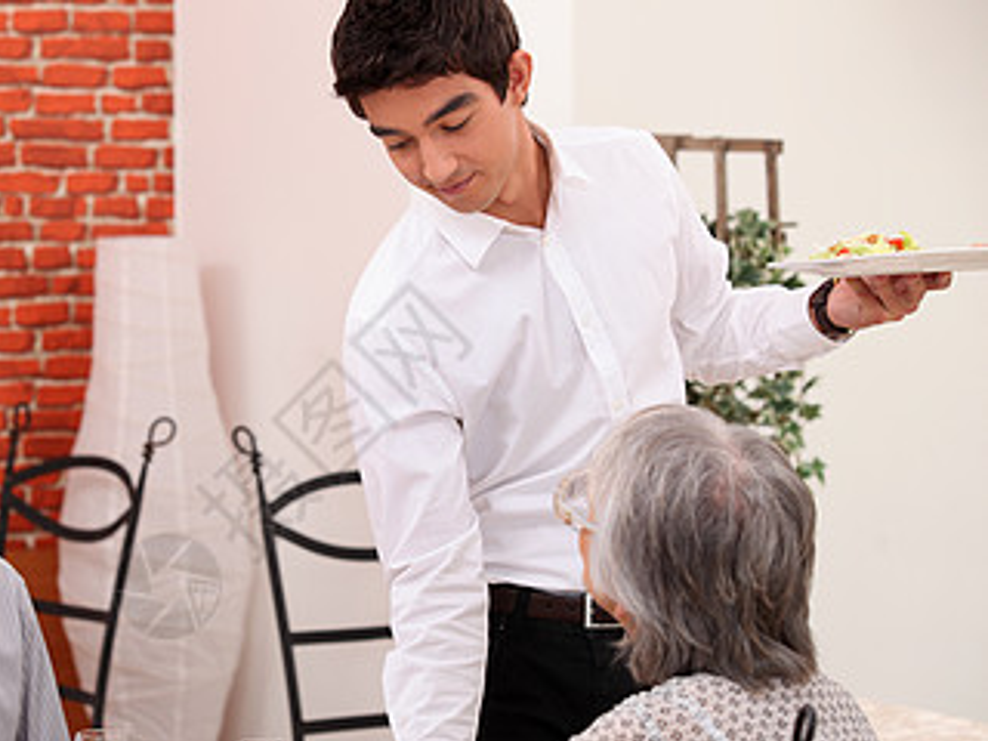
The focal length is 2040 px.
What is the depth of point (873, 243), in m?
2.457
